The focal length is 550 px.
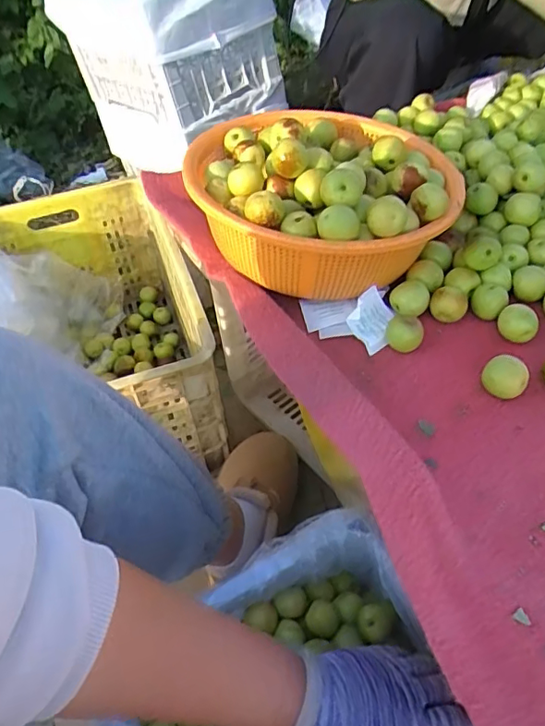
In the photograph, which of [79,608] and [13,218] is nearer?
[79,608]

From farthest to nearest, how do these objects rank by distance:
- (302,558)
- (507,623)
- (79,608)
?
(302,558) > (507,623) > (79,608)

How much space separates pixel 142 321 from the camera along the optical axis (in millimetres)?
1055

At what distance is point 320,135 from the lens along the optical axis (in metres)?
0.640

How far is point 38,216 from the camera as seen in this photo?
0.967 metres

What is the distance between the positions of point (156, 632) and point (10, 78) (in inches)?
80.45

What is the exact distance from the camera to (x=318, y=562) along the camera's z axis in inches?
20.33

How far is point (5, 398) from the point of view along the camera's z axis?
1.249 feet

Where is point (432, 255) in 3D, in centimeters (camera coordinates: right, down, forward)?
(16.4, -11.0, 55.9)

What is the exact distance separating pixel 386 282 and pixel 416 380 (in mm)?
117

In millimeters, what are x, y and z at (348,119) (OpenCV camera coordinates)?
(90, -288, 648)

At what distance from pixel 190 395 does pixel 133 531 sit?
0.840 feet

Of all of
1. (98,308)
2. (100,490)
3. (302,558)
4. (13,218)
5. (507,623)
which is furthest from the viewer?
(98,308)

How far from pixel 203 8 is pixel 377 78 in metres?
0.454

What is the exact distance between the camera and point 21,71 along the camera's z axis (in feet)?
6.052

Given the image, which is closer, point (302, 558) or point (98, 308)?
point (302, 558)

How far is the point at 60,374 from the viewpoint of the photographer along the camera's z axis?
1.401ft

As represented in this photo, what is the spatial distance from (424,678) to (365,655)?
0.044 meters

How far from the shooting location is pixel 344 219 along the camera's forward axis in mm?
455

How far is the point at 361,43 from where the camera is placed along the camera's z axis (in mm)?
869

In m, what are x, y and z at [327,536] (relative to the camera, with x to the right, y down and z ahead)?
(0.052, 0.163, 0.516)

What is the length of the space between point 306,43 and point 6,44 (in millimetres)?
1164

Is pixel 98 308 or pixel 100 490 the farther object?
pixel 98 308
